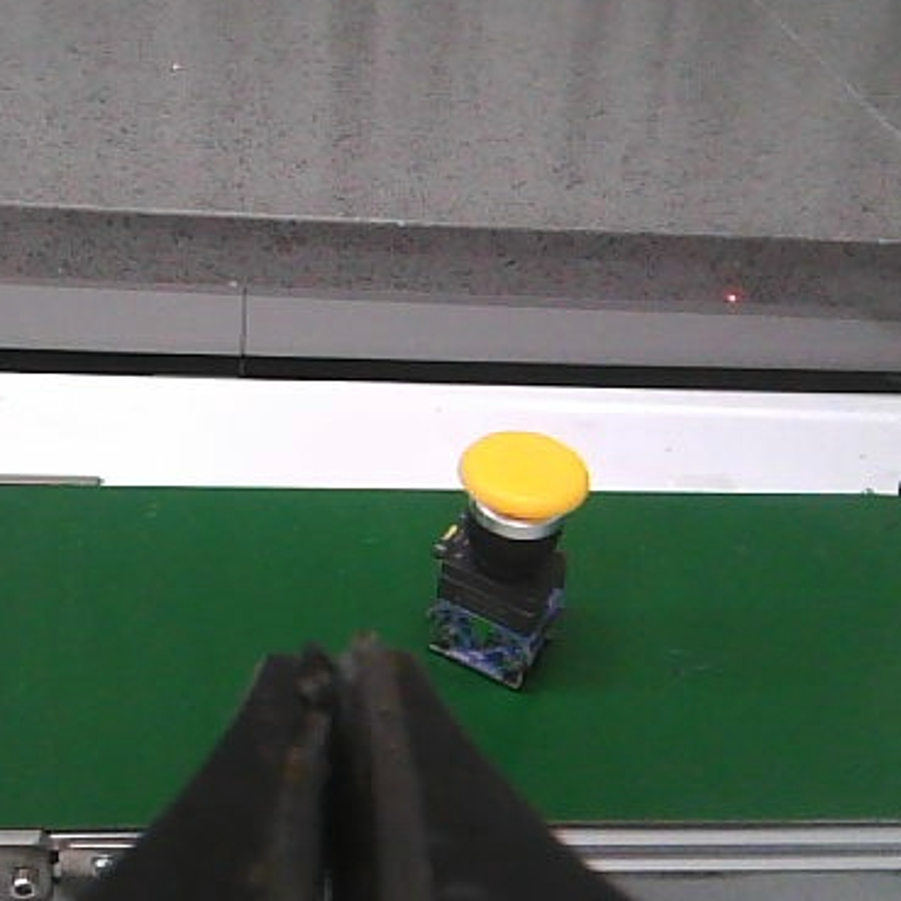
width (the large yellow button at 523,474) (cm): 4
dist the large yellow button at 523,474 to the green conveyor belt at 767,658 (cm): 12
